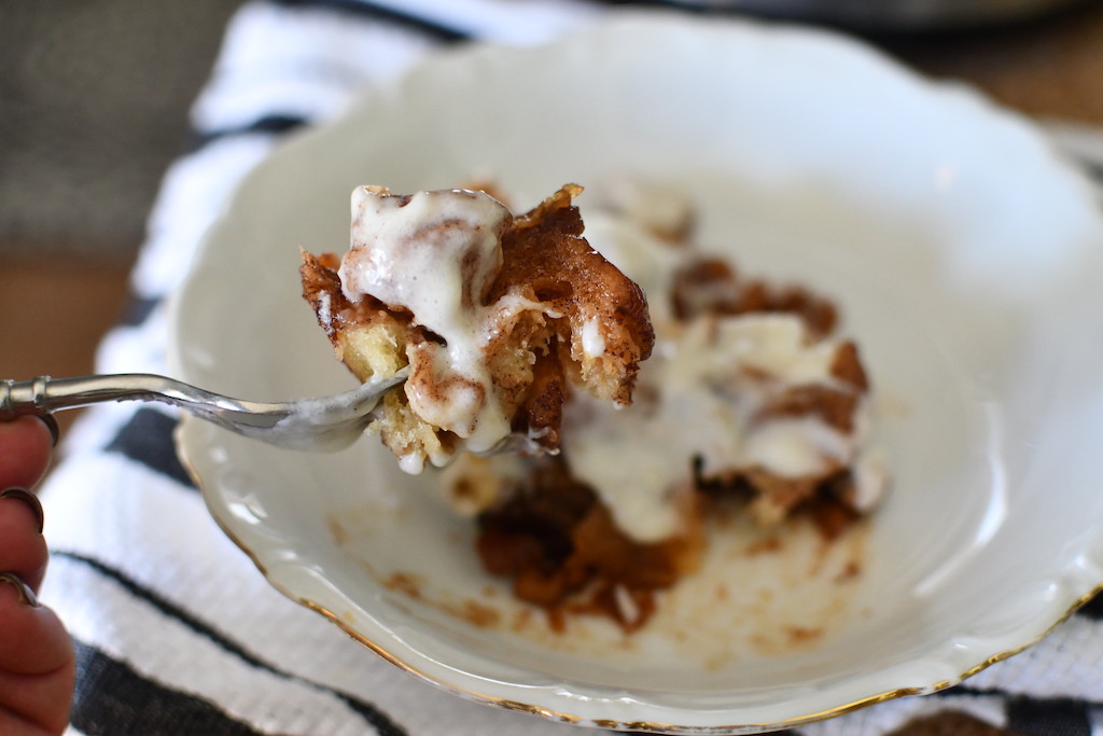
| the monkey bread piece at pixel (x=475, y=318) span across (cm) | 4.6 |
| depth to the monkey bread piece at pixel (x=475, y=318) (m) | 0.189 |
